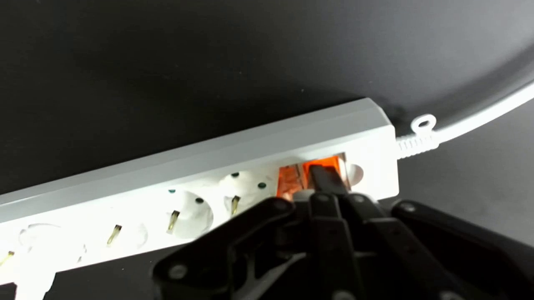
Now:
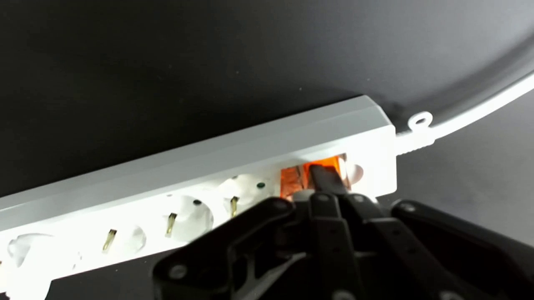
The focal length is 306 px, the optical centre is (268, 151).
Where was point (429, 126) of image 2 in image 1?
[433, 129]
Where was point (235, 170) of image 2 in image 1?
[234, 166]
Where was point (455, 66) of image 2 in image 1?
[460, 70]
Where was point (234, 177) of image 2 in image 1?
[234, 175]
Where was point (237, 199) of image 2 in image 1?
[238, 198]
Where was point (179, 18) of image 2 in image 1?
[185, 20]
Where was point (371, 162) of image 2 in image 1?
[371, 163]
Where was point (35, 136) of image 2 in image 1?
[49, 131]
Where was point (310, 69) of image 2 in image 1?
[312, 71]
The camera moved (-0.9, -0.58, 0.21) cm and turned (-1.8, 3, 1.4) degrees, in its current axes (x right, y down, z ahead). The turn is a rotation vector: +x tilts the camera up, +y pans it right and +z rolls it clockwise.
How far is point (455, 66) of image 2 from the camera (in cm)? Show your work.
In image 1: (460, 70)
Lens distortion: small
With the camera's turn undone = (460, 70) rotated by (1.8, -3, -1.4) degrees = (438, 58)
Parallax in x = 438 - 455 = -17 px
Pixels from centre = 438 - 268 = 170 px
Depth = (focal length * move right - pixels from centre * move ahead) / parallax = (306 * (-0.9) - 170 * 0.21) / (-17) = (-275.4 - 35.7) / (-17) = -311.1 / (-17) = 18.3 cm
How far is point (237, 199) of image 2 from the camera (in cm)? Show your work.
In image 1: (238, 198)
Lens distortion: small
With the camera's turn undone = (238, 198) rotated by (1.8, -3, -1.4) degrees = (223, 189)
Parallax in x = 223 - 237 = -14 px
Pixels from centre = 223 - 268 = -45 px
Depth = (focal length * move right - pixels from centre * move ahead) / parallax = (306 * (-0.9) - (-45) * 0.21) / (-14) = (-275.4 - (-9.45)) / (-14) = -265.95 / (-14) = 19.0 cm
